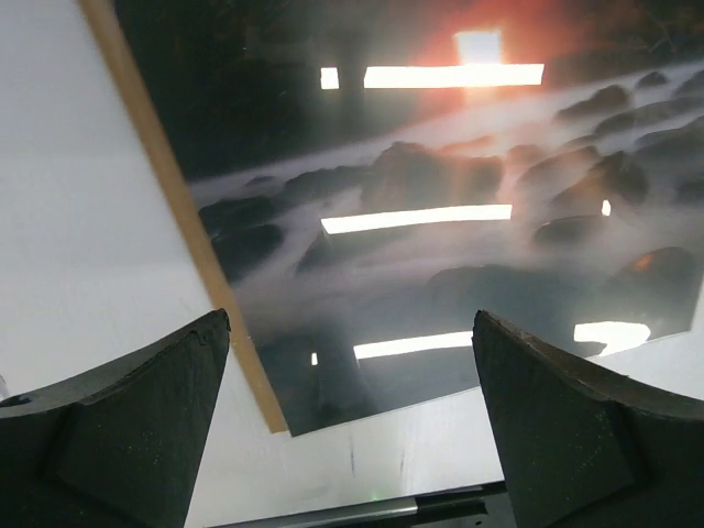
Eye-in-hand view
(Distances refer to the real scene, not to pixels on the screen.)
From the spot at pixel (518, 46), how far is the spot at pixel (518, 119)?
1.3 inches

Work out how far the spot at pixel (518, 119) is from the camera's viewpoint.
8.4 inches

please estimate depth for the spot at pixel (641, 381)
13.4 inches

